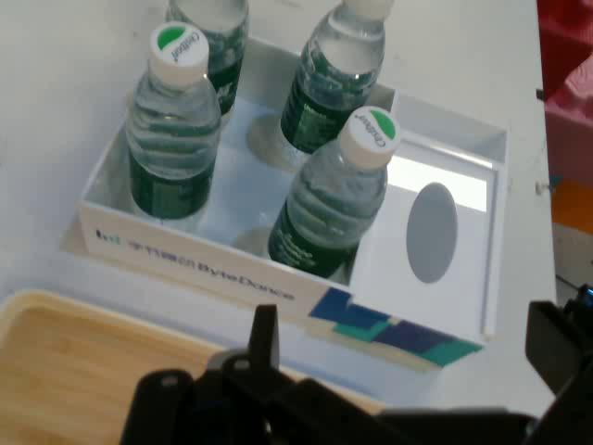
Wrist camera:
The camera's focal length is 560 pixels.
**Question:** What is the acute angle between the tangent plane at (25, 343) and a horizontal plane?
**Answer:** ~3 deg

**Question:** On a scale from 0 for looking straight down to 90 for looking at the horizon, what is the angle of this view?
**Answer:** ~29 deg

